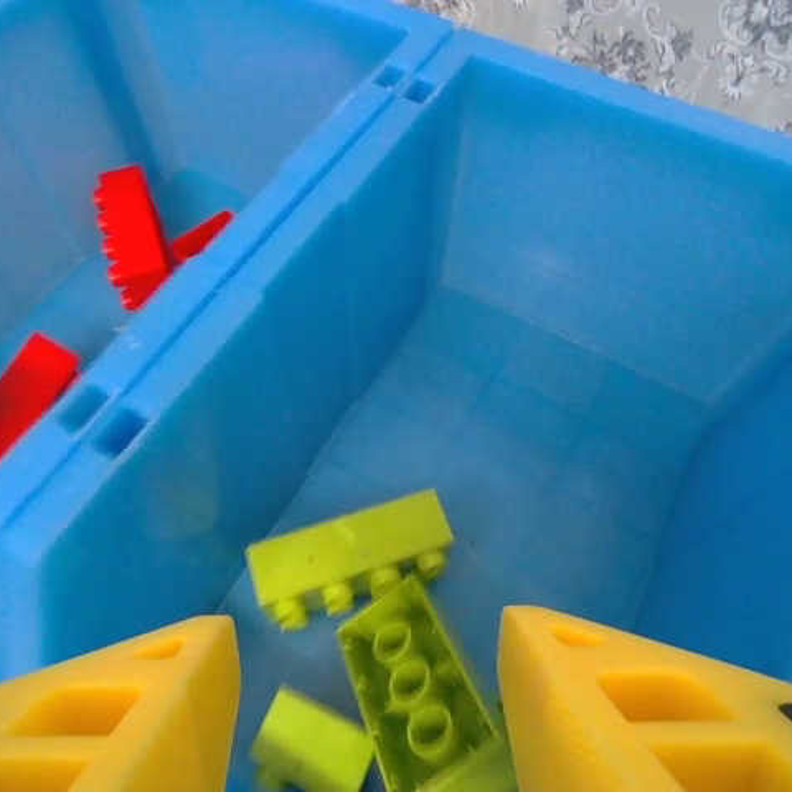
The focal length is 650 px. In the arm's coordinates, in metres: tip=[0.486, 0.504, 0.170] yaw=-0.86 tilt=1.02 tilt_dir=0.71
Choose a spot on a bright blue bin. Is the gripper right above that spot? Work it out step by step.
Bright blue bin: at (160, 479)
Where the gripper would land: (366, 722)
Gap right in the image ≈ -0.048 m
Gap up in the image ≈ 0.045 m
Image right, in the arm's axes = (cos(yaw), sin(yaw)) = (cos(-0.86), sin(-0.86)) = (0.652, -0.758)
Image up, in the arm's axes = (-sin(yaw), cos(yaw)) = (0.758, 0.652)
Move = gap right * image right + gap up * image up = -0.048 * (0.652, -0.758) + 0.045 * (0.758, 0.652) = (0.003, 0.066) m
New position = tip + move = (0.486, 0.504) + (0.003, 0.066) = (0.489, 0.570) m
Distance to move = sqrt(0.003^2 + 0.066^2) = 0.066 m
Lined up (within 0.02 m)? 0.066 >= 0.02, so no
